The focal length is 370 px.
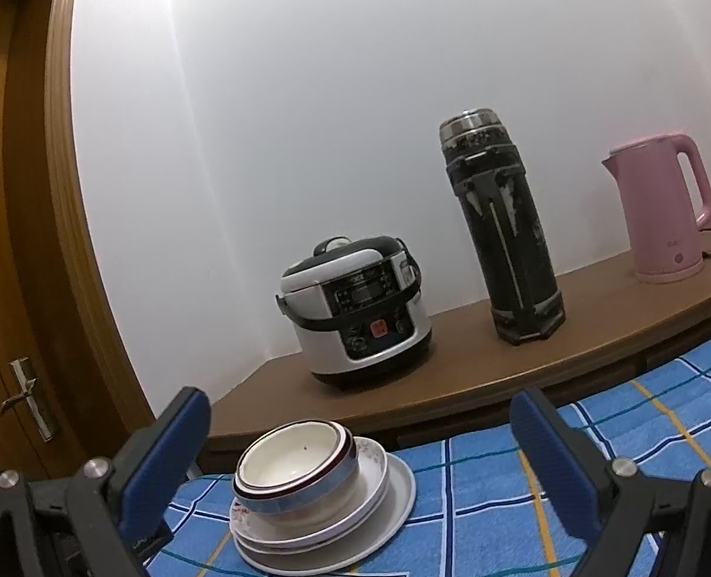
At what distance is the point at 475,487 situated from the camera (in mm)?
291

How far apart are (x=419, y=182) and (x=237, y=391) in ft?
1.939

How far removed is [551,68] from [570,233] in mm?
395

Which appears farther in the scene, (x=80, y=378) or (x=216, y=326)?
(x=216, y=326)

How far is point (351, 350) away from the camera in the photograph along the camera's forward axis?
1.649ft

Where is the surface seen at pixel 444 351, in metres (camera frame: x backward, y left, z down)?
(-0.559, -0.141, 0.100)

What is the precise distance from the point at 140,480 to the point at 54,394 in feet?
2.245

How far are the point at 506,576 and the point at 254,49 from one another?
1.085 metres

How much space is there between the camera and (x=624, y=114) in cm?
61.4

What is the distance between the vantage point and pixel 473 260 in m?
0.764

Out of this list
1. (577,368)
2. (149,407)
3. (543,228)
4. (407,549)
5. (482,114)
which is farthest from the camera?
(543,228)

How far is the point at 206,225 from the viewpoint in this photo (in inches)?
31.93

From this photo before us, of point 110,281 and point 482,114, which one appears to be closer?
point 482,114

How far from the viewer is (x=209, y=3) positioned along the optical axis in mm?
774

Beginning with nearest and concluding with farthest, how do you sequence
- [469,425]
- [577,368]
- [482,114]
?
[577,368], [469,425], [482,114]

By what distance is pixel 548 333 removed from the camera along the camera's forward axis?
1.474ft

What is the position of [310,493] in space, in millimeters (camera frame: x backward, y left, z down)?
(-259, 37, 166)

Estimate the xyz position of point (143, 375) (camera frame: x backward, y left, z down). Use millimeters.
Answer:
(-519, 351, 145)

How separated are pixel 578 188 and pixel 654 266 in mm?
309

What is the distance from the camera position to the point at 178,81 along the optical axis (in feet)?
2.629

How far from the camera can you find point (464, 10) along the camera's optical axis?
0.654 m

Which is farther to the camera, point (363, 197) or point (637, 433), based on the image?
point (363, 197)

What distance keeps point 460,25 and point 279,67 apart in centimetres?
45.5
